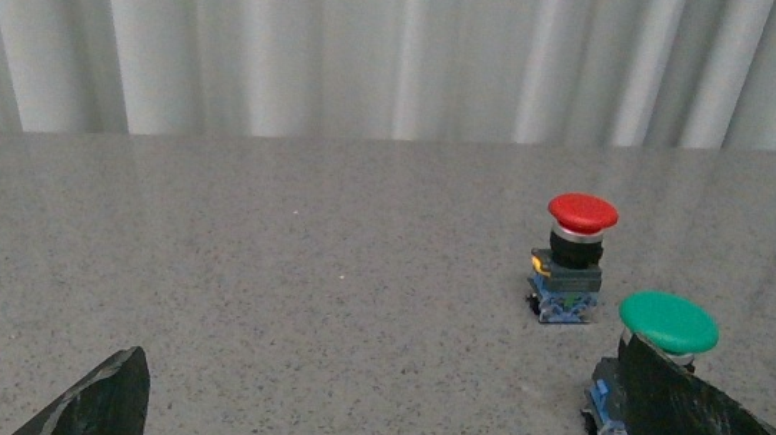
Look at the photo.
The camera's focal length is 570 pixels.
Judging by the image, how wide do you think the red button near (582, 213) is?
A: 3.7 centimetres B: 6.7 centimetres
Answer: A
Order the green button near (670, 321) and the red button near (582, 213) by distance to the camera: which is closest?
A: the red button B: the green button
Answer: B
